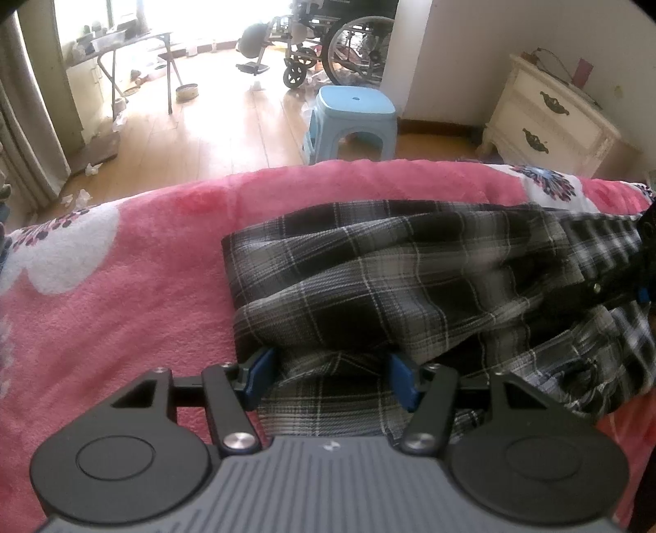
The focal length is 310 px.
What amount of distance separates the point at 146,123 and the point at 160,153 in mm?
385

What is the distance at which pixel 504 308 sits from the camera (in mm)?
158

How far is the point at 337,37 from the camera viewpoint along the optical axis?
3.972 feet

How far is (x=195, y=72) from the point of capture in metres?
1.60

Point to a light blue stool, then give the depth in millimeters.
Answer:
(353,118), 848 millimeters

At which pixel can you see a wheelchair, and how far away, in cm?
(328,45), 124.7 cm

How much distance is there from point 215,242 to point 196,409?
4.32 inches

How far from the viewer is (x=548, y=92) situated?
0.78 meters

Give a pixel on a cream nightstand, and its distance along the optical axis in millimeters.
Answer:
(550,118), 820 millimeters

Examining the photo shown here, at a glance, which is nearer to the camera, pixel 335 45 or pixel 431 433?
pixel 431 433

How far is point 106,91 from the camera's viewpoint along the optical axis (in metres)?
1.19

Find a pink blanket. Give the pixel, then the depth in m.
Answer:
(122, 287), 0.168 m

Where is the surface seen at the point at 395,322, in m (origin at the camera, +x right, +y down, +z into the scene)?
(0.029, 0.020, 0.134)

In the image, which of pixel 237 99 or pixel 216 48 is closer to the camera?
pixel 237 99

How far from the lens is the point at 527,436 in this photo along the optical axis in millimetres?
52

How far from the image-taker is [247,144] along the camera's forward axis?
1132 millimetres

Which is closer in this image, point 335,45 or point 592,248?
point 592,248

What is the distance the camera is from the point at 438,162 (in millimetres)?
296

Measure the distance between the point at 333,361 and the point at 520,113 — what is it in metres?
1.35

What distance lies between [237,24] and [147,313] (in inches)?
104.83

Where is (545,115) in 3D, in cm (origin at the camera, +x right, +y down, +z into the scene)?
(82.5, -62.4, 83.8)
